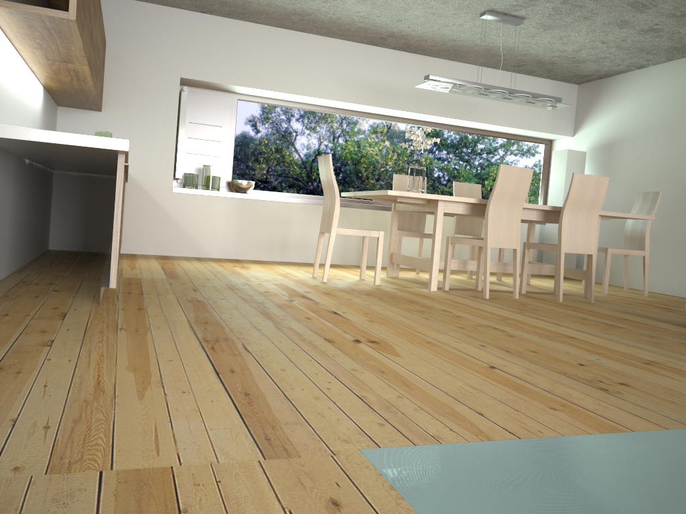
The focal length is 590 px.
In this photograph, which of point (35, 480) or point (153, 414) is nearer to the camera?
point (35, 480)

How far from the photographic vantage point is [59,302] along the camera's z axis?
9.46ft

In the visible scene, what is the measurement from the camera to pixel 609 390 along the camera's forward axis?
206 cm

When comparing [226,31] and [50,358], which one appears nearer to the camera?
[50,358]

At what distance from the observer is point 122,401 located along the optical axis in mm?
1541

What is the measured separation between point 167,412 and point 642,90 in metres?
6.69

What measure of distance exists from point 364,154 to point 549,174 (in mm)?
2669

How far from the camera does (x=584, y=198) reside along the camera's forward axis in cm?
471

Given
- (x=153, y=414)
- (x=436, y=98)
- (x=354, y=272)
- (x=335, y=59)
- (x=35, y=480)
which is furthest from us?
(x=436, y=98)

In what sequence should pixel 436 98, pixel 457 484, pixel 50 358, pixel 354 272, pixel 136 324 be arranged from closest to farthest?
pixel 457 484
pixel 50 358
pixel 136 324
pixel 354 272
pixel 436 98

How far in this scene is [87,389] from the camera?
1621mm

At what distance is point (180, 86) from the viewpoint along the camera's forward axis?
20.6ft

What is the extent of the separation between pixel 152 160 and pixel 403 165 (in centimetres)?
298

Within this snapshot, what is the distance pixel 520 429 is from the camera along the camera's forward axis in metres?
1.58

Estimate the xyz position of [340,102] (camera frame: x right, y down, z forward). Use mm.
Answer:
(-26, -1506, 6548)

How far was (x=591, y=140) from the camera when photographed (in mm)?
7289

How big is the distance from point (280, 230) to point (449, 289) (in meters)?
2.17

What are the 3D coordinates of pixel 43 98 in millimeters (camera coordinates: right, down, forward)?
(-2343, -1107, 4651)

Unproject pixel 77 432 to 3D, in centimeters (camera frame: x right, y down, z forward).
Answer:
(-59, 43, 132)

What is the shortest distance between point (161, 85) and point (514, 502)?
5542 millimetres

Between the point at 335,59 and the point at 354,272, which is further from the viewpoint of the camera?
the point at 335,59

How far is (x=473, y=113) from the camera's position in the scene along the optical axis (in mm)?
7069

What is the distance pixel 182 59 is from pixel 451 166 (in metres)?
3.47
